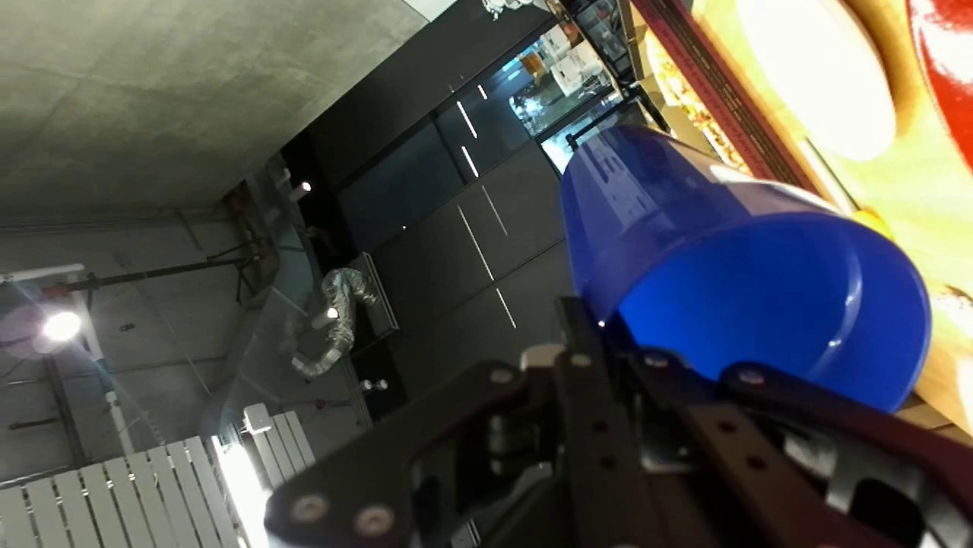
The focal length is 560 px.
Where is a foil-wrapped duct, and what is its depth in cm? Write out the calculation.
Location: (346, 286)
Endpoints: (307, 377), (359, 271)
Apparent span = √((359 − 307)² + (377 − 271)²) = 118 px
Actual span ≈ 112.6 cm
Depth = focal length × actual span / apparent span = 560 × 112.6 / 118 = 534.4 cm
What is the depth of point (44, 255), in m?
3.94
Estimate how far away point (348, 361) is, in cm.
567.3
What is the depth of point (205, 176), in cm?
480.1
